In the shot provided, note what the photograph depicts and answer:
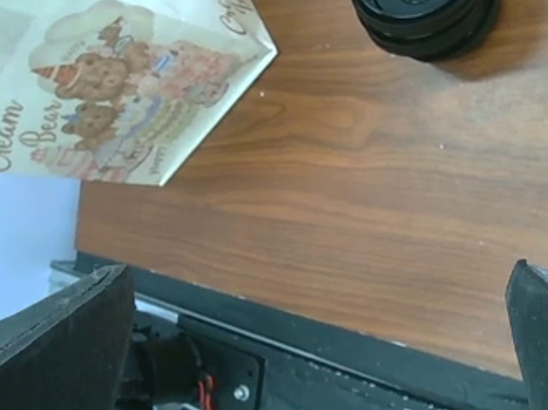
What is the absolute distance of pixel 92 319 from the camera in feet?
0.418

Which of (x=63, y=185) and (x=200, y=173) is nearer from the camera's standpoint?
(x=200, y=173)

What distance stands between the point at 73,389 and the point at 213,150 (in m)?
0.556

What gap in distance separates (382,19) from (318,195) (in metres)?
0.187

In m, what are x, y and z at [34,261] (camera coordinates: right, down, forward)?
(-0.300, 0.071, 0.845)

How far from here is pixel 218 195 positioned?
2.162 feet

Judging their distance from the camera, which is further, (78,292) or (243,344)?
(243,344)

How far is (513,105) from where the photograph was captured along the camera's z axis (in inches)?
17.57

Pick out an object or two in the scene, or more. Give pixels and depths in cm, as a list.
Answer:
- printed paper bag (97, 67): 53.9 cm

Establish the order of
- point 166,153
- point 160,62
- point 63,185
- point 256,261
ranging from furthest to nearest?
point 63,185 > point 166,153 > point 256,261 > point 160,62

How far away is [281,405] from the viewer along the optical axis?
1.900 ft

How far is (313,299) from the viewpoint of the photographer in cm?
56.6

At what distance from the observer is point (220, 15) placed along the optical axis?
575 millimetres

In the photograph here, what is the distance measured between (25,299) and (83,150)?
311 mm

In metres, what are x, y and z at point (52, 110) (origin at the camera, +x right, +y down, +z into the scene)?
(-0.184, -0.079, 0.559)

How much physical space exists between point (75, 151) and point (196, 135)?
0.396 ft

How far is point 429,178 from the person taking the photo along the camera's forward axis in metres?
0.491

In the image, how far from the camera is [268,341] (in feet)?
1.973
